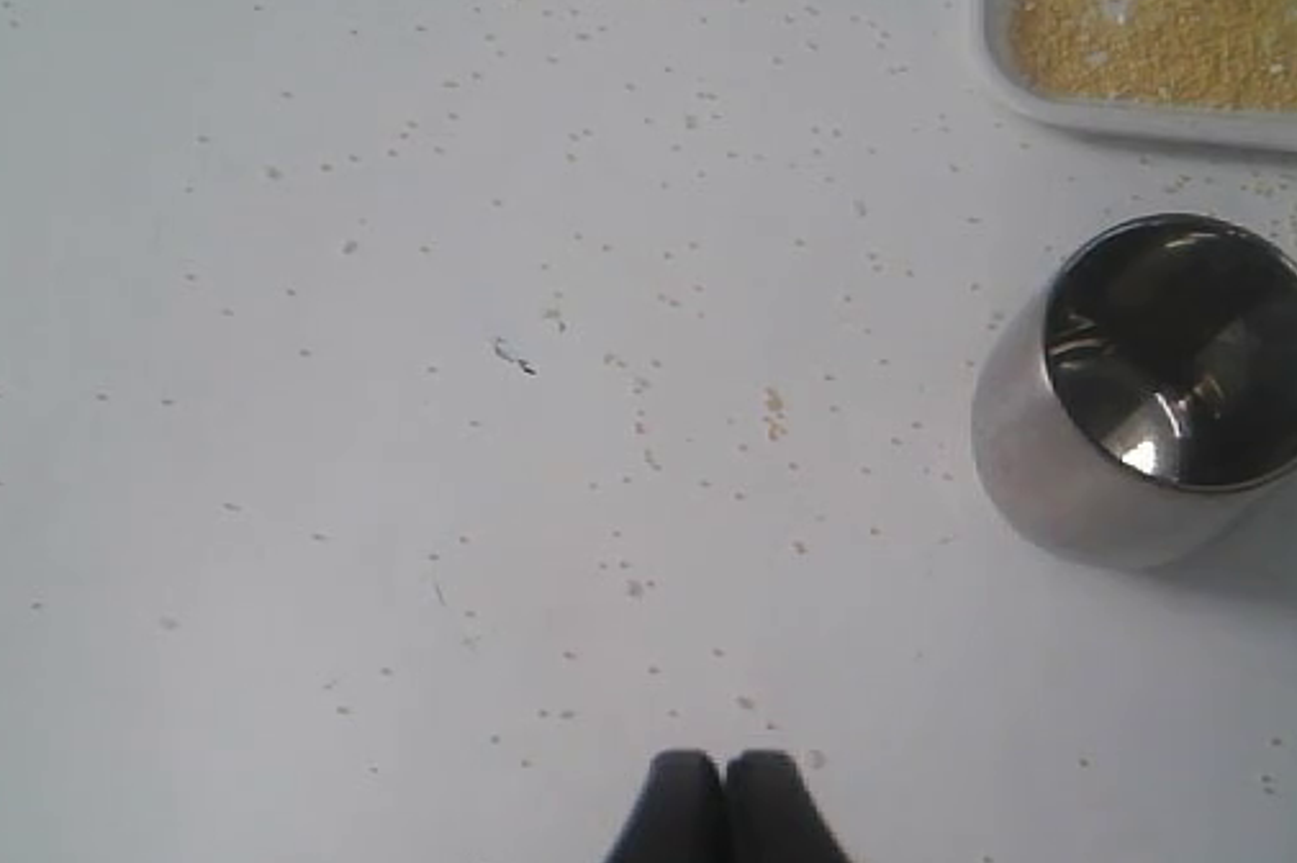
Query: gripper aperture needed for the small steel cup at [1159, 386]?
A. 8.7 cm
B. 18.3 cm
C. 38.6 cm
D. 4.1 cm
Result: A.
